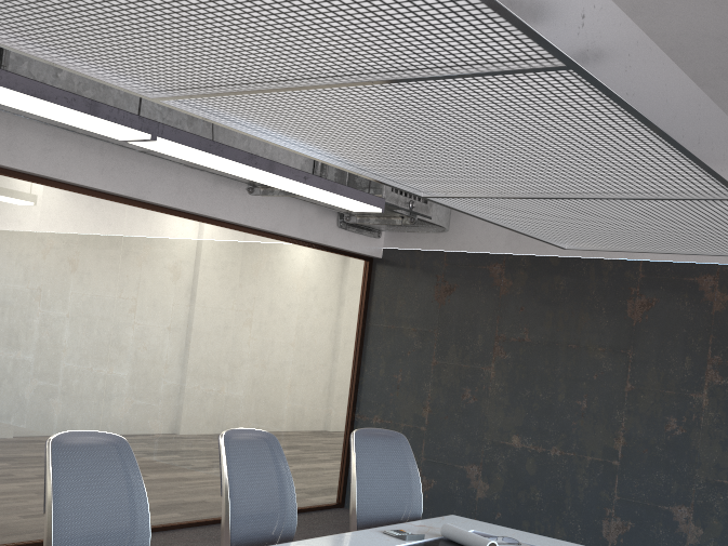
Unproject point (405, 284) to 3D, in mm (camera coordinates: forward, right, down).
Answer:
(9124, 386, 115)

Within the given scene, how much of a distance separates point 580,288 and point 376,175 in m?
4.62

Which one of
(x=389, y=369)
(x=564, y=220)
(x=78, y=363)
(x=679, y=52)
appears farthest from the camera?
(x=389, y=369)

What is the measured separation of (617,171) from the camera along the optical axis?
335cm

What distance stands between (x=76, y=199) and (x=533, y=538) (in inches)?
145

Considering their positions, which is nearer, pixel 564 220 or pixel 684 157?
pixel 684 157

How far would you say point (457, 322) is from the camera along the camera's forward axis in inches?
345

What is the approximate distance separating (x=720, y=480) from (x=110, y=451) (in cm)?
531

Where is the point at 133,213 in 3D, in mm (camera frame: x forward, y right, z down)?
(6817, -1651, -427)

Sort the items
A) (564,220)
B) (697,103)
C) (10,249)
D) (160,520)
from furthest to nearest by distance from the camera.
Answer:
(160,520) > (10,249) > (564,220) > (697,103)

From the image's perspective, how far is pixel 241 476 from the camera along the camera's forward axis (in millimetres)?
4210

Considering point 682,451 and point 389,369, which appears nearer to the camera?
point 682,451

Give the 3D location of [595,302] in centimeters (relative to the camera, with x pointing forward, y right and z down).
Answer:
(808, 192, 25)

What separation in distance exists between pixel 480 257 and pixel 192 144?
450 cm

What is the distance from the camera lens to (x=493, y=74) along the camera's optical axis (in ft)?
7.48

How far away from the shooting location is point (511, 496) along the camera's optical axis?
8270 millimetres

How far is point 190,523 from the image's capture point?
7429 mm

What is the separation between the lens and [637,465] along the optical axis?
7.72m

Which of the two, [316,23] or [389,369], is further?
[389,369]

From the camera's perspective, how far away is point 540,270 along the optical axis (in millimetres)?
8387

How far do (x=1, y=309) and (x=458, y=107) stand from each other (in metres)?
4.17

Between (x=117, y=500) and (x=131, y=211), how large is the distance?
3.54m

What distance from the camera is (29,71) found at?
4.80 meters
